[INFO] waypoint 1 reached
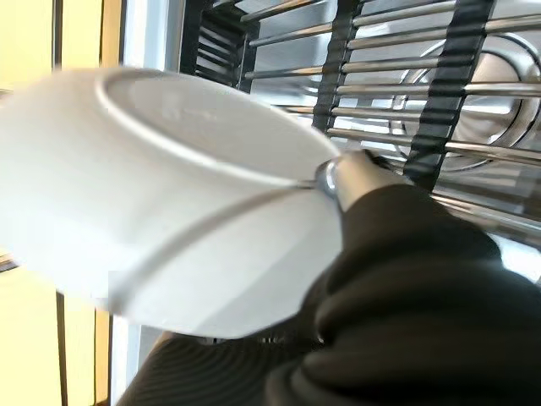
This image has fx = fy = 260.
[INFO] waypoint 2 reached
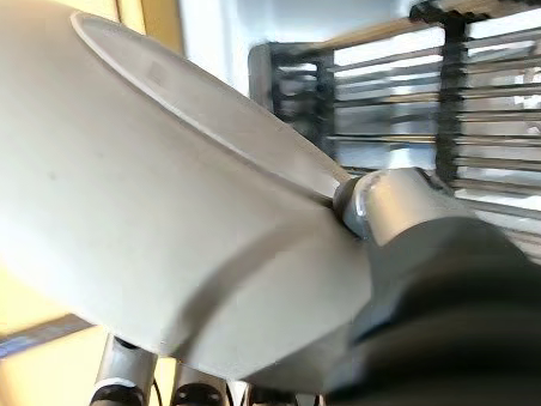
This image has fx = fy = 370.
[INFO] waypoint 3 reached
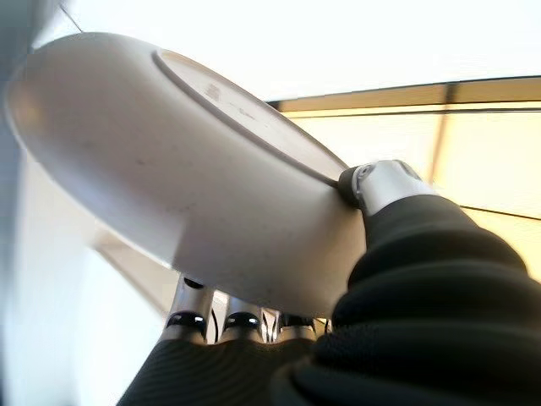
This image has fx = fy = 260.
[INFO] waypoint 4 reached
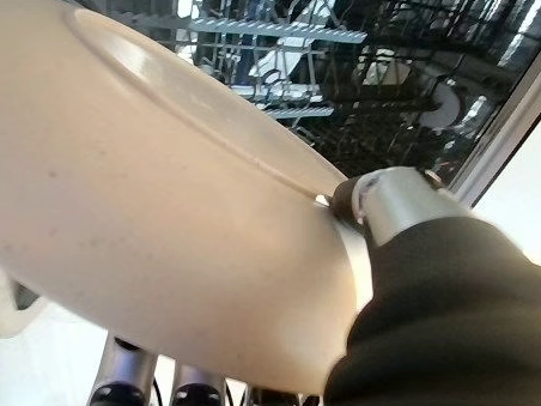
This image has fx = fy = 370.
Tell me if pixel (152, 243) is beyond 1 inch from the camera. Yes
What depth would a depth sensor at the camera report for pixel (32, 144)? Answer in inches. 2.7 inches
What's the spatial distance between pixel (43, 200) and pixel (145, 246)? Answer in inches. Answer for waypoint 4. 0.9 inches
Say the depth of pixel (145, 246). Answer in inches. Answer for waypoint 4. 2.8 inches
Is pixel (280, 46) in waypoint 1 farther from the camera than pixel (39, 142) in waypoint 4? Yes
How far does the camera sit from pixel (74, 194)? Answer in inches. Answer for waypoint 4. 2.7 inches
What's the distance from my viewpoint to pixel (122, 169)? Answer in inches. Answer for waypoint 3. 2.9 inches
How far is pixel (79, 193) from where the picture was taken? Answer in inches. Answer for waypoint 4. 2.7 inches
